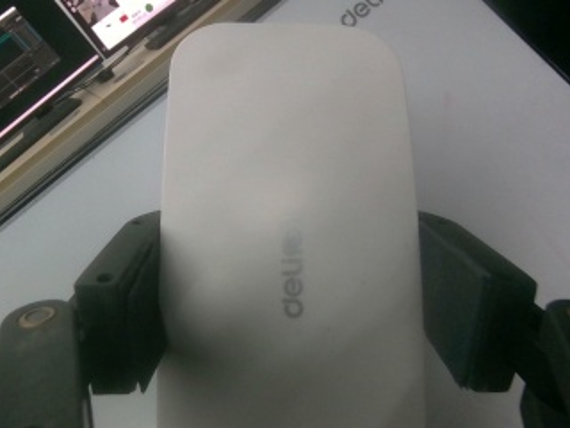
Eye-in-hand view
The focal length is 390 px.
The surface at (366, 168) — depth? Use millimeters. No need to be exact. Just the number. 94
Does the surface at (16, 68) lie farther from the camera than the surface at (139, 309)? yes
the surface at (567, 209) vs the white eraser at (291, 222), which is further away surface at (567, 209)
Please tell me the depth of the surface at (200, 236) as seen from the camera. Use millimeters. No need to be exact. Just the number. 87
is the surface at (177, 18) further away than 600 millimetres from cam yes
what is distance between the white eraser at (291, 222) and the surface at (139, 309)
Use millimeters. No need to be exact. Just the number. 38
